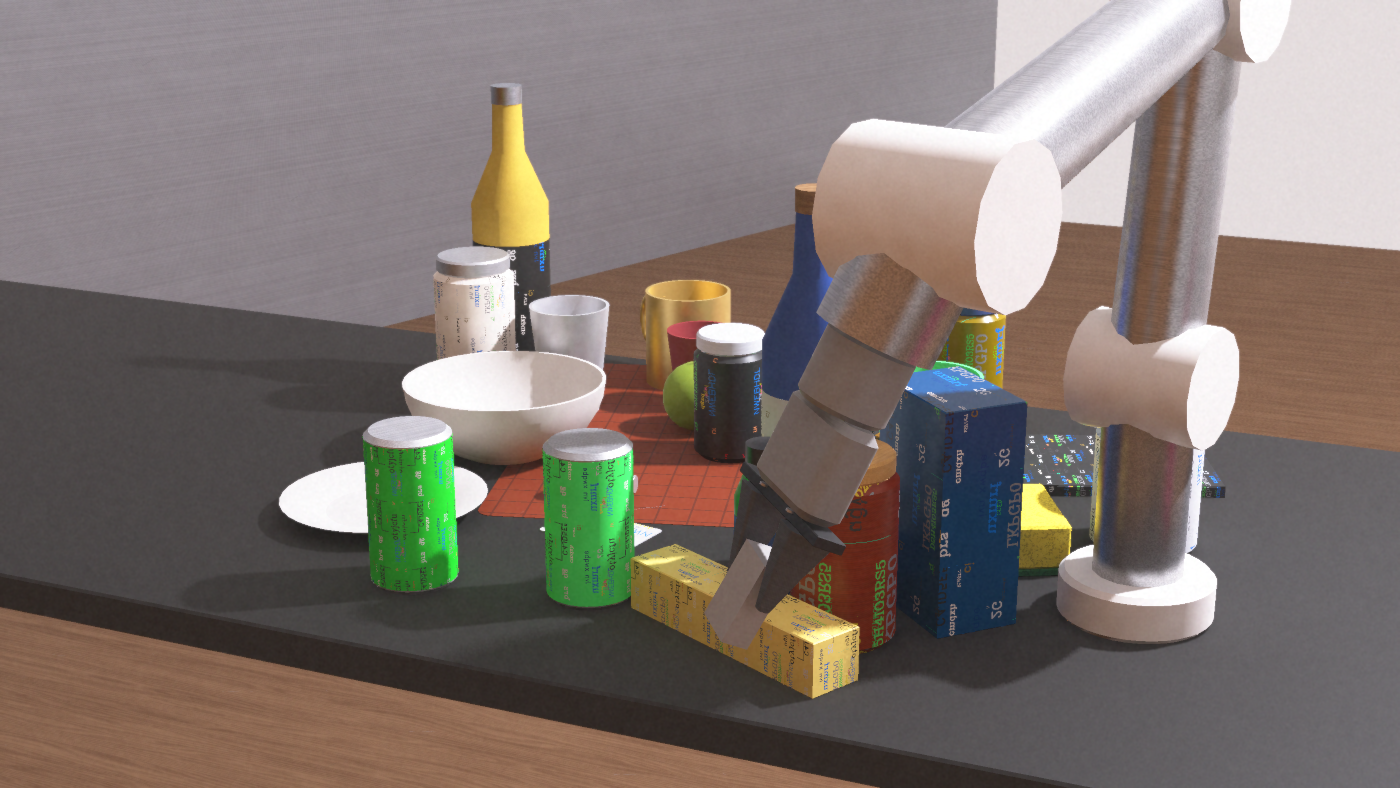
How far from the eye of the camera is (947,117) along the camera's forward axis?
6.62 m

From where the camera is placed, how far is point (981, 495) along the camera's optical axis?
1333 mm

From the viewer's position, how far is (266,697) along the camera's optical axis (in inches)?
115.82

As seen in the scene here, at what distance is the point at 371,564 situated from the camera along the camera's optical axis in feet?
4.71

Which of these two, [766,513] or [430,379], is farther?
[430,379]

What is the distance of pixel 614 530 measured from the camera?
54.51 inches

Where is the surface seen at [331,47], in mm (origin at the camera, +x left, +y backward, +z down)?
(899, -4657, -845)

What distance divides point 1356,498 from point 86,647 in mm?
2183

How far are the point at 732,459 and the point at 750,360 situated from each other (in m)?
0.09

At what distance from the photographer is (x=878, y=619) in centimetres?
132.3

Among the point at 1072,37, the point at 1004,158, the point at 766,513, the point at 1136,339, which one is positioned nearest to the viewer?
the point at 1004,158

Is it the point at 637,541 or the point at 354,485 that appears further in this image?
the point at 354,485

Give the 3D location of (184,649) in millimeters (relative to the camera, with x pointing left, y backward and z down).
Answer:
(839, -3106, 416)

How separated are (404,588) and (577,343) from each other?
0.43 m

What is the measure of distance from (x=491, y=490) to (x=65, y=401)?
0.51 meters

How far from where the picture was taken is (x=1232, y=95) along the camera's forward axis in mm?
1279

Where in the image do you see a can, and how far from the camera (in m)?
[588,518], 1.375 m

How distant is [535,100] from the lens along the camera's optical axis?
5.19 m
